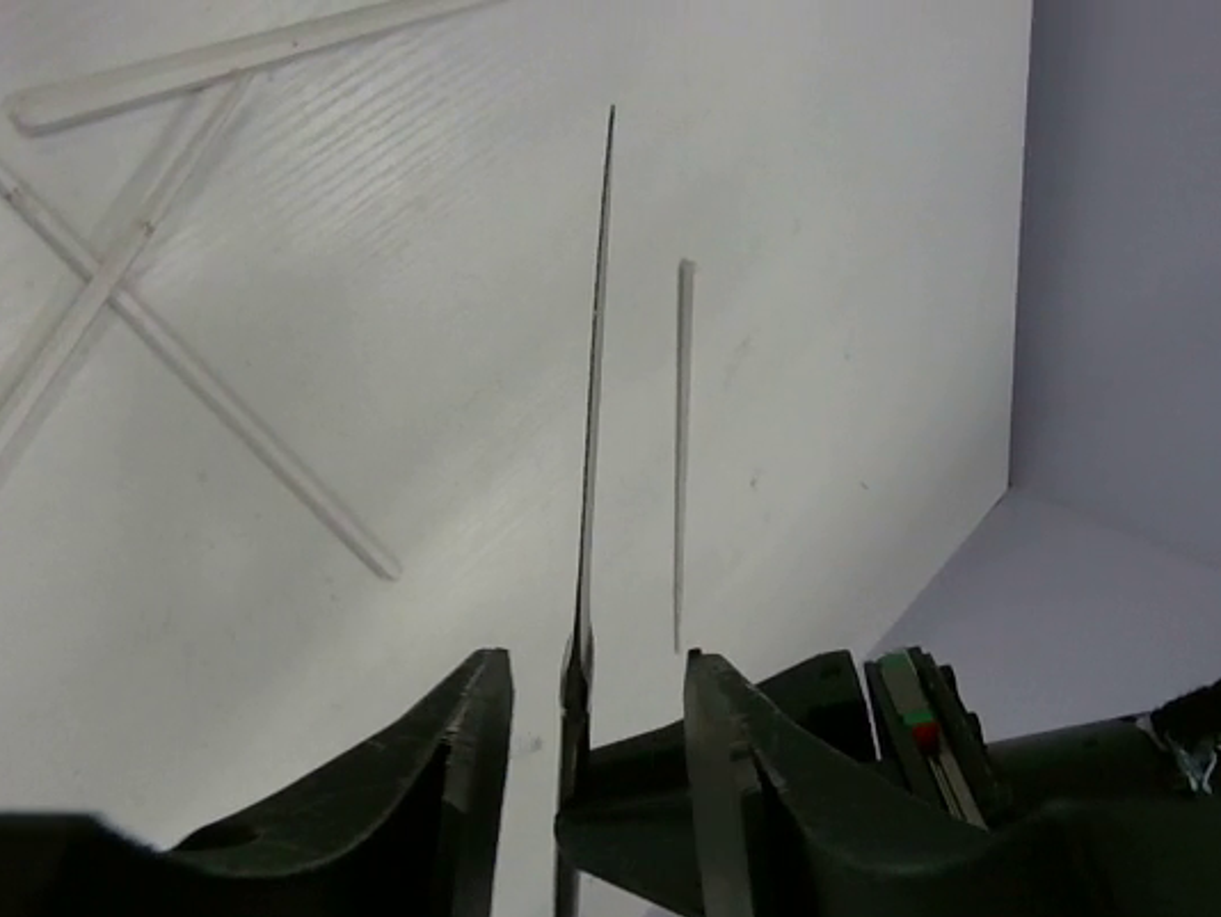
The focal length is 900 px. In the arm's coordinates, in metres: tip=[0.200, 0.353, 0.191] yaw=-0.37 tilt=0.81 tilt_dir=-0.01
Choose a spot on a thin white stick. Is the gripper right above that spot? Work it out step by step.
Thin white stick: at (76, 101)
Going straight down, the gripper lands at: (151, 366)
Offset right in the image ≈ 0.002 m
Offset up in the image ≈ 0.070 m
Image right, in the arm's axes = (cos(yaw), sin(yaw)) = (cos(-0.37), sin(-0.37)) = (0.932, -0.362)
Image up, in the arm's axes = (-sin(yaw), cos(yaw)) = (0.362, 0.932)
Move = offset right × image right + offset up × image up = 0.002 × (0.932, -0.362) + 0.070 × (0.362, 0.932) = (0.027, 0.065) m
Target = tip + move = (0.200, 0.353) + (0.027, 0.065) = (0.227, 0.418) m
Distance to move = √(0.027² + 0.065²) = 0.070 m
Lined up (within 0.02 m)? 0.070 ≥ 0.02, so no
